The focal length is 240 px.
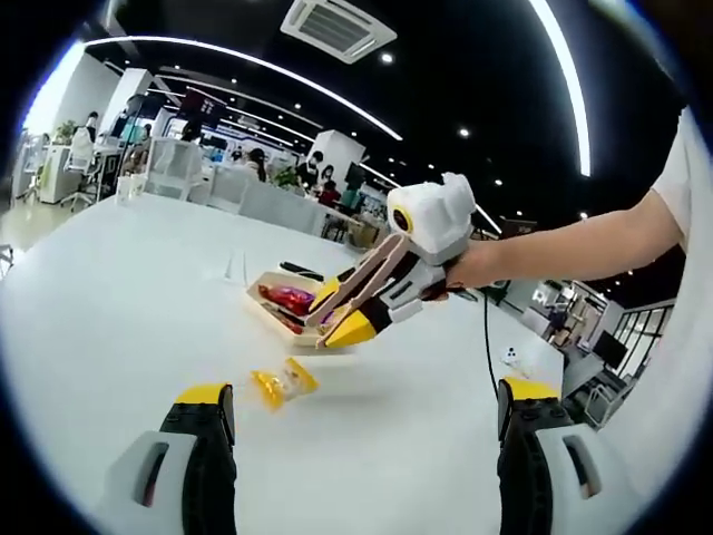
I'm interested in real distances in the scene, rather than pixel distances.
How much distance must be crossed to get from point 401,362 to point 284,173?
3.142 meters

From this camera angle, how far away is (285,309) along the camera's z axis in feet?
1.298

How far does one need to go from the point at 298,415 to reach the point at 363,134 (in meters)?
5.774

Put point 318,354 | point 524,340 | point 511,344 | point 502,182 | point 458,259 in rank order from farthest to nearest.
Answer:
point 502,182, point 524,340, point 511,344, point 318,354, point 458,259

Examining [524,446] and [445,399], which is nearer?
[524,446]

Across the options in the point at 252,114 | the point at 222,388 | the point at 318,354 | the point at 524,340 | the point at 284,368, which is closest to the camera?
the point at 222,388

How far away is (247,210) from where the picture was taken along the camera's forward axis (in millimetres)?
955

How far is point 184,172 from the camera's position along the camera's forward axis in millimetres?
1364

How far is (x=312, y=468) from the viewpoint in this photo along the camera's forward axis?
0.527 ft

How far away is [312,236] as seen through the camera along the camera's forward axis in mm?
1098

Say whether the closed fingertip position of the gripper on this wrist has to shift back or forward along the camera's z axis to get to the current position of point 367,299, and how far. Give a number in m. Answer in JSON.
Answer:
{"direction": "forward", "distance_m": 0.106}

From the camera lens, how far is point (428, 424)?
0.276m

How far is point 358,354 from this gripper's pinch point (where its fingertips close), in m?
0.270

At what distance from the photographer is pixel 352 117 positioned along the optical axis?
425.4cm

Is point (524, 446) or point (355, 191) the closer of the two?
point (524, 446)

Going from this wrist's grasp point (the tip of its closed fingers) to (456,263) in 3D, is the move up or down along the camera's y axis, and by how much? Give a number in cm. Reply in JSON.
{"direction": "up", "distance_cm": 6.3}

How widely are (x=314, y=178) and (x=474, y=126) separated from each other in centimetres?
281.8

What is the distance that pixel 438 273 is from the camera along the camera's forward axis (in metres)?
0.221

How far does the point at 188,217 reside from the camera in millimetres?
596

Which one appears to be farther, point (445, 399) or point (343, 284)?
point (445, 399)

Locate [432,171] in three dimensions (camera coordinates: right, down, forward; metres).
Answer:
(1.694, -2.481, 5.074)

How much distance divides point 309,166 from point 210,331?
411.7 cm

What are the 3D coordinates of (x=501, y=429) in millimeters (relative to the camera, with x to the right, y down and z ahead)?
(62, 68, 74)

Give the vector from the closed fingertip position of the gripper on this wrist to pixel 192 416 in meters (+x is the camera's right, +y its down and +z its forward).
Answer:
(-0.061, 0.002, -0.065)

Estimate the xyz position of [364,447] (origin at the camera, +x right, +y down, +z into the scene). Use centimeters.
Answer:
(0.3, 18.8, 20.8)

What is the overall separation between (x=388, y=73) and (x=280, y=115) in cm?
374.1

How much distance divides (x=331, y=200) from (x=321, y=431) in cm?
413.1
